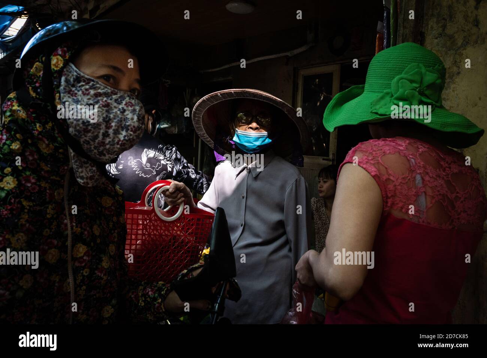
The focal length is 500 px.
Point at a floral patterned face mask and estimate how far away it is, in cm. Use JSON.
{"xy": [97, 122], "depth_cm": 103.0}
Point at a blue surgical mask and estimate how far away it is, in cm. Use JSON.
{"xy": [251, 141], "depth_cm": 184.4}
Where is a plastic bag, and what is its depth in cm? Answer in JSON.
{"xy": [300, 306], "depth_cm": 136.7}
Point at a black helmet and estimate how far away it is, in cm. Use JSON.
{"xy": [100, 32], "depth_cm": 105.8}
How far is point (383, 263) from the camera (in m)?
1.160
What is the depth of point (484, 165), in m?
1.628
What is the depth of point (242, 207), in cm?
181.0
